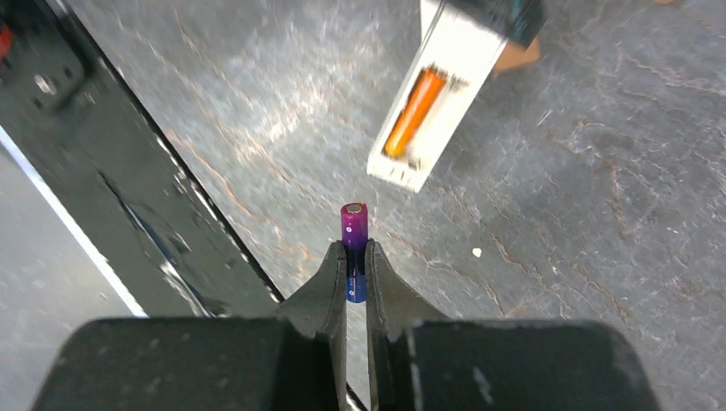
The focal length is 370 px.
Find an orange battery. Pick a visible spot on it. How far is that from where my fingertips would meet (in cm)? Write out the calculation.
Where the fingertips would meet: at (357, 249), depth ≈ 14.9 cm
Orange battery: at (413, 112), depth ≈ 16.6 cm
Ahead = object depth - fingertip depth = 16.6 - 14.9 = 1.7 cm
Right of the fingertips ≈ 2.5 cm
Down from the fingertips ≈ -5.9 cm
Distance = sqrt(ahead^2 + right^2 + down^2) = sqrt(1.7^2 + 2.5^2 + (-5.9)^2) = 6.6 cm
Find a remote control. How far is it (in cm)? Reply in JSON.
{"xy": [445, 73], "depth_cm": 15.6}
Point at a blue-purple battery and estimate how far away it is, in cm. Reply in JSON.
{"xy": [354, 224], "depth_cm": 13.4}
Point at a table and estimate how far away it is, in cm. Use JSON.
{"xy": [599, 214], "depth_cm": 25.0}
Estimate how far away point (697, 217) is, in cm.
24.0
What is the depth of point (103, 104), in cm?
29.7
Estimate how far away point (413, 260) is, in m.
0.28
